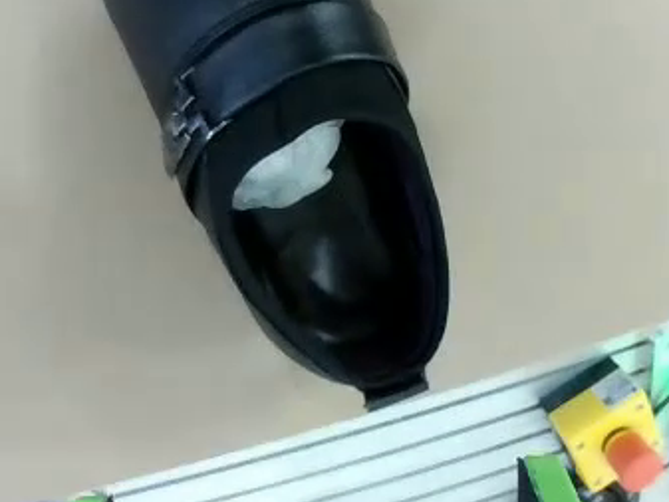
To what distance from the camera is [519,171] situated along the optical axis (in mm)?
331

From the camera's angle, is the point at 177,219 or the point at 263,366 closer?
the point at 177,219

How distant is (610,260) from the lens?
1.194 ft

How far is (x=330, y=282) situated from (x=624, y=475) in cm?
36.4

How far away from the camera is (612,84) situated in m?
0.322

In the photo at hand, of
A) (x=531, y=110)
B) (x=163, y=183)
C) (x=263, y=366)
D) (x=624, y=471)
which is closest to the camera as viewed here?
(x=163, y=183)

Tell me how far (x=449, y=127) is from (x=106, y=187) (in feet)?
0.494

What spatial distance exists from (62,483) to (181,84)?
9.26 inches

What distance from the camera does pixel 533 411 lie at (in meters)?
0.579

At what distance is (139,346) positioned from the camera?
1.058 feet

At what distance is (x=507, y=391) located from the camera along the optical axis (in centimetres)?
56.3

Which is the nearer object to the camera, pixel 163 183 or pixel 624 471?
pixel 163 183

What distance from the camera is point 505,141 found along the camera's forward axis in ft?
1.057

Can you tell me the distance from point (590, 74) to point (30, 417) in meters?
0.315

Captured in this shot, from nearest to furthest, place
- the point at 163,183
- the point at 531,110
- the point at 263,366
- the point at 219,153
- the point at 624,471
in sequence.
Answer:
the point at 219,153, the point at 163,183, the point at 531,110, the point at 263,366, the point at 624,471

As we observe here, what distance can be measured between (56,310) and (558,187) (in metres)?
0.243

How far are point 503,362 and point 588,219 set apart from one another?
89mm

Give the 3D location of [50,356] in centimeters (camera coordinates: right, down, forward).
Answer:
(-13.2, 4.8, 31.4)

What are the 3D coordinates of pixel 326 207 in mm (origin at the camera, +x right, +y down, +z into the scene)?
(-3, -15, 250)

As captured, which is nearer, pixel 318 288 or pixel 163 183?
pixel 318 288

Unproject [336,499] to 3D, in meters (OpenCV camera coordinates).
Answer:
(0.003, 0.204, 0.571)

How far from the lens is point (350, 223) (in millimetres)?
252

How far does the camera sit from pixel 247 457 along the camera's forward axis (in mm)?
532
